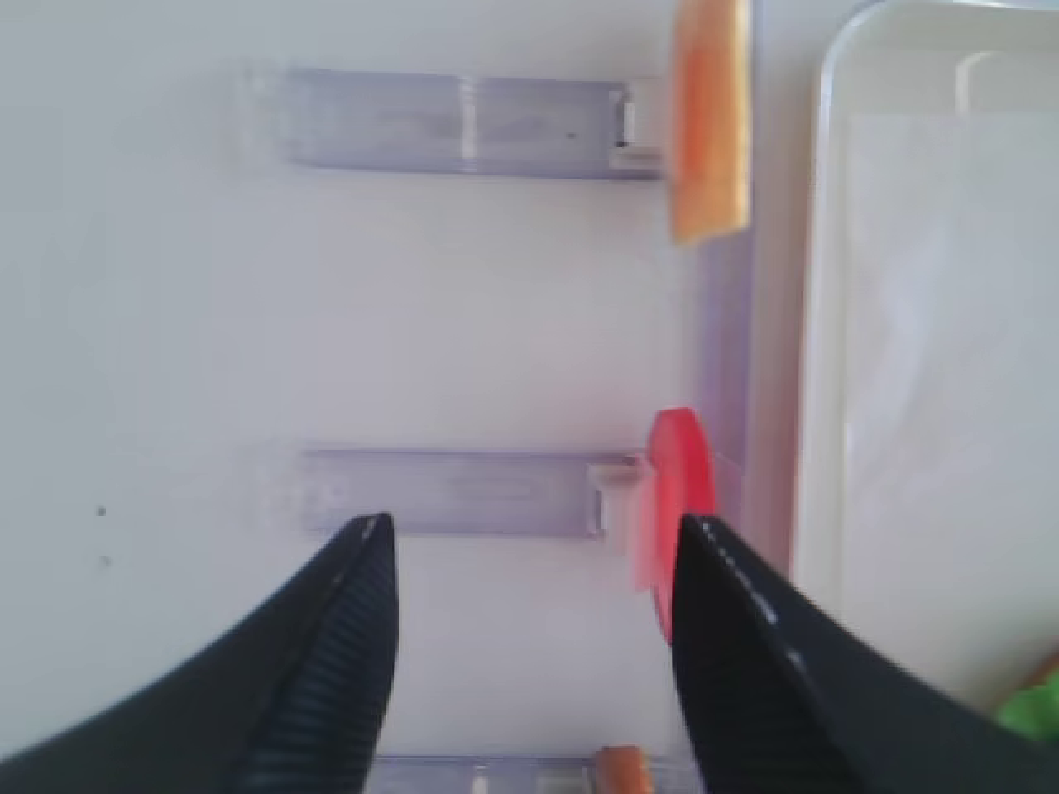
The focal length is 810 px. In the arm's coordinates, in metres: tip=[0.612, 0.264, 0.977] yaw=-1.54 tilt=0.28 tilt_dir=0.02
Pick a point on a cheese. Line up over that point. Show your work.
Cheese: pixel (709, 116)
Where the gripper would land: (526, 388)
Error right in the picture: about 0.052 m
Error up in the picture: about 0.087 m
Picture right, in the arm's axes = (cos(yaw), sin(yaw)) = (cos(-1.54), sin(-1.54)) = (0.031, -1.000)
Picture up, in the arm's axes = (-sin(yaw), cos(yaw)) = (1.000, 0.031)
Move = error right * picture right + error up * picture up = 0.052 * (0.031, -1.000) + 0.087 * (1.000, 0.031) = (0.089, -0.049) m
New position = tip + move = (0.612, 0.264) + (0.089, -0.049) = (0.701, 0.215) m
Distance to move = sqrt(0.089^2 + (-0.049)^2) = 0.102 m
Lined up before the move (within 0.02 m)? 0.102 >= 0.02, so no
